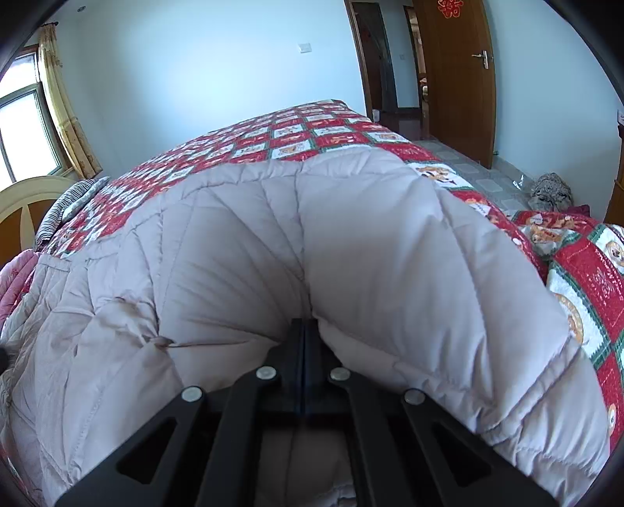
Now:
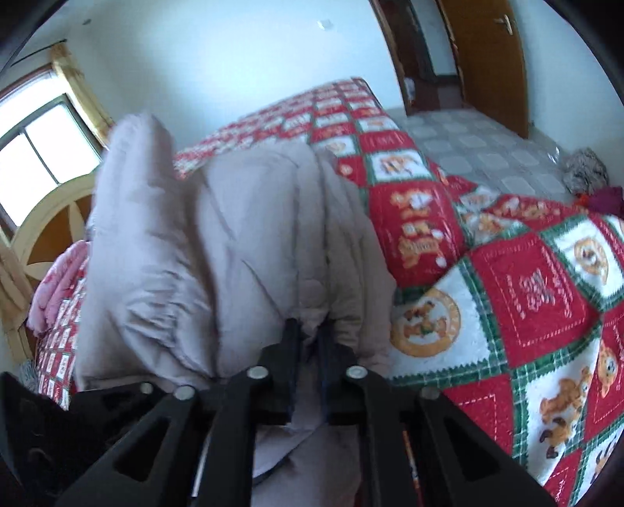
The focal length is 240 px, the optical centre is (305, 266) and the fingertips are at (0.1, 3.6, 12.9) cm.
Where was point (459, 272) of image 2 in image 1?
[557, 274]
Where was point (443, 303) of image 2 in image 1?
[563, 303]
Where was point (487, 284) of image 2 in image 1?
[579, 282]
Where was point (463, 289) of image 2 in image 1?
[569, 289]
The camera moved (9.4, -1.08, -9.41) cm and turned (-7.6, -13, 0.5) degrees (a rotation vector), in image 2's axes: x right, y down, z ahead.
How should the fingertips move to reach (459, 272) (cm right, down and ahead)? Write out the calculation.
Match in image 1: (557, 274)
Lens distortion: too large to triangulate
Depth by eye ≈ 15.1 cm
Right of the camera ≈ 11.3 cm
Down from the camera ≈ 0.4 cm
Offset = (right, down, depth) − fingertips = (11.3, 0.4, 15.1) − (0.1, 3.6, 12.9) = (11.2, -3.2, 2.2) cm
Between the fingers? no
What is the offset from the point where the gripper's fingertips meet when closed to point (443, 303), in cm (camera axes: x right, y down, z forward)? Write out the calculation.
Match in image 1: (563, 303)
Lens distortion: too large to triangulate
Depth by eye ≈ 14.2 cm
Right of the camera ≈ 9.3 cm
Down from the camera ≈ 2.5 cm
Offset = (right, down, depth) − fingertips = (9.3, 2.5, 14.2) − (0.1, 3.6, 12.9) = (9.2, -1.1, 1.3) cm
Between the fingers? no
